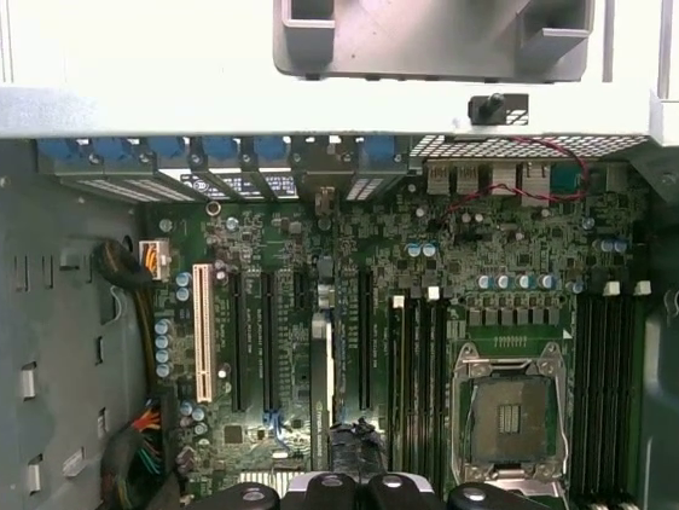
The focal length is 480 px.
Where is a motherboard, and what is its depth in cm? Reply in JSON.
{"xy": [465, 326], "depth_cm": 30.9}
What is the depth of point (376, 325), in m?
0.307
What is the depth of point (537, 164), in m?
0.273
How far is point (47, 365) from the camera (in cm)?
20.0
